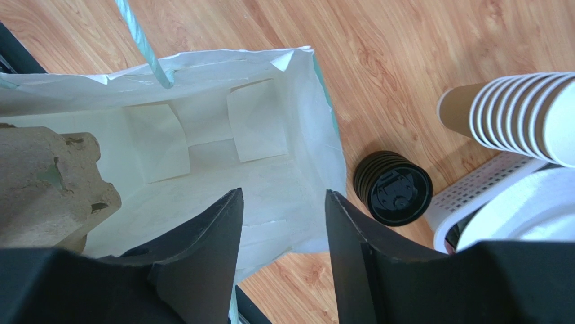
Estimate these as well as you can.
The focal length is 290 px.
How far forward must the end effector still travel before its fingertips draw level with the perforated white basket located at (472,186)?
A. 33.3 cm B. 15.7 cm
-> B
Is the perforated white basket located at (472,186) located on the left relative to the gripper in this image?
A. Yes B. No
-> B
